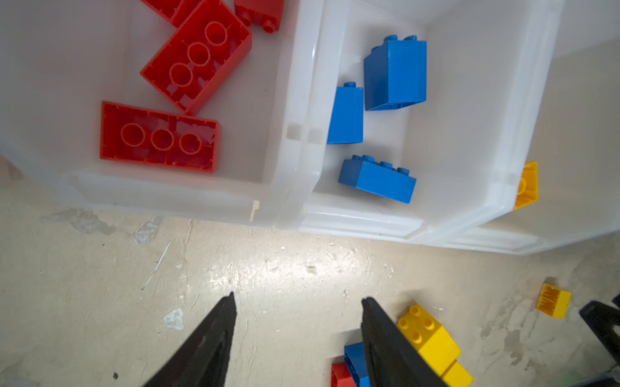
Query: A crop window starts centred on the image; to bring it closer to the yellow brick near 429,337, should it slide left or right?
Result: right
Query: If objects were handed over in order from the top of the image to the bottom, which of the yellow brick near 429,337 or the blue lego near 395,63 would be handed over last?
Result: the yellow brick
